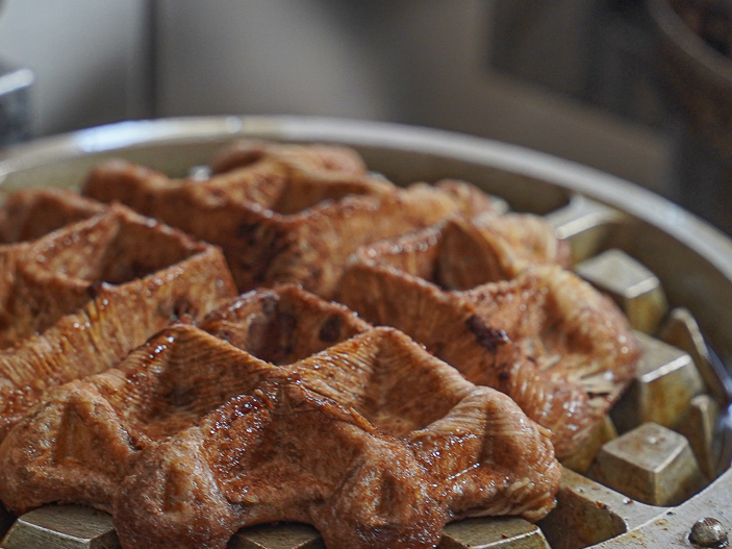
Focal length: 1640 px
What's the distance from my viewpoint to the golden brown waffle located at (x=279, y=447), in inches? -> 12.6 inches
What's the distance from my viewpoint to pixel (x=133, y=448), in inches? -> 12.5 inches
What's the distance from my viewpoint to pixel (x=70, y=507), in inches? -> 12.7 inches
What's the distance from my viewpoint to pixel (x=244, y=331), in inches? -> 13.7 inches
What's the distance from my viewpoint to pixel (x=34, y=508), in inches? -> 12.7 inches
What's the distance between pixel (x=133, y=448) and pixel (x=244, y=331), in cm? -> 4.3 centimetres
